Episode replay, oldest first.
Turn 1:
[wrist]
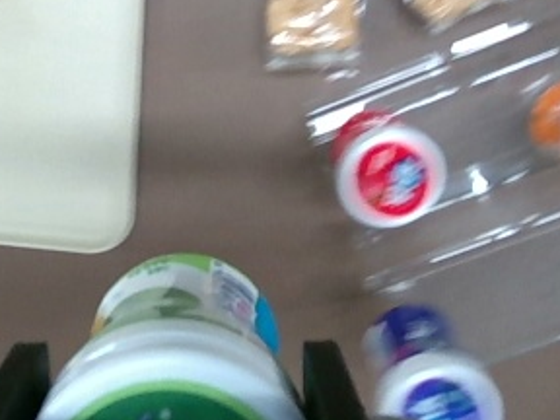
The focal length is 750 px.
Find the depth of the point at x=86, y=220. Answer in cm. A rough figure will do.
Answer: 60
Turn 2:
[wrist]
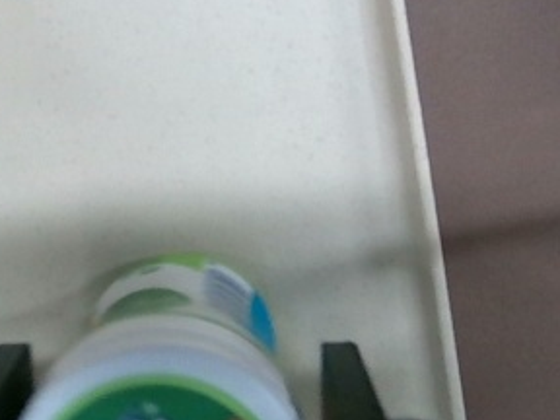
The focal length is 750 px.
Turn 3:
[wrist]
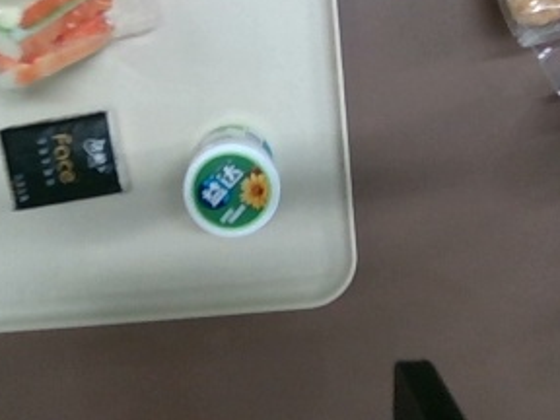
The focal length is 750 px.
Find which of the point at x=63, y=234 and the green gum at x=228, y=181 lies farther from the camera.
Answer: point at x=63, y=234
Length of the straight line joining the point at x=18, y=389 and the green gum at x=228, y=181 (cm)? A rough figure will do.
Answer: 24
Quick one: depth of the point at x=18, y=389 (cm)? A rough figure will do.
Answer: 54
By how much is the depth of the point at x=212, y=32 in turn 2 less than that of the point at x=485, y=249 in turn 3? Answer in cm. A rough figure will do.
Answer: 32
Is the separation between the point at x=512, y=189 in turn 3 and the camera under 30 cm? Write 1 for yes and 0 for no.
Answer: 0
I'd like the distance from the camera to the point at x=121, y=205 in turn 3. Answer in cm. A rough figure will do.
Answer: 50
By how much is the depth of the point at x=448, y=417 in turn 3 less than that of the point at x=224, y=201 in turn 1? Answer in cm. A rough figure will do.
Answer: 48
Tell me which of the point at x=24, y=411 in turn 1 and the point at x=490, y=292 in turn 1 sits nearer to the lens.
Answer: point at x=24, y=411 in turn 1
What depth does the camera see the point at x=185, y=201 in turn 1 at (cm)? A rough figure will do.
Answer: 60
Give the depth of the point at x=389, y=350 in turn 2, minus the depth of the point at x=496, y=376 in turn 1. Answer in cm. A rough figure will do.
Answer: -43
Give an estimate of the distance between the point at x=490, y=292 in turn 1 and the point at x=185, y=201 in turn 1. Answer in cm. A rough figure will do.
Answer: 26
